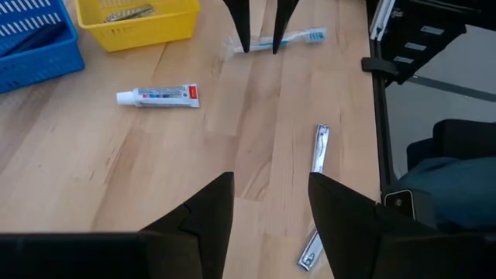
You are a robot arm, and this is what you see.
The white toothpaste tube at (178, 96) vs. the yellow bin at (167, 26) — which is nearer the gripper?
That would be the white toothpaste tube.
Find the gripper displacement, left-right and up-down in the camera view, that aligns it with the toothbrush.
9.4 centimetres right and 7.9 centimetres up should do it.
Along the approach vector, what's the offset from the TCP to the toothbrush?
35.1 centimetres more.
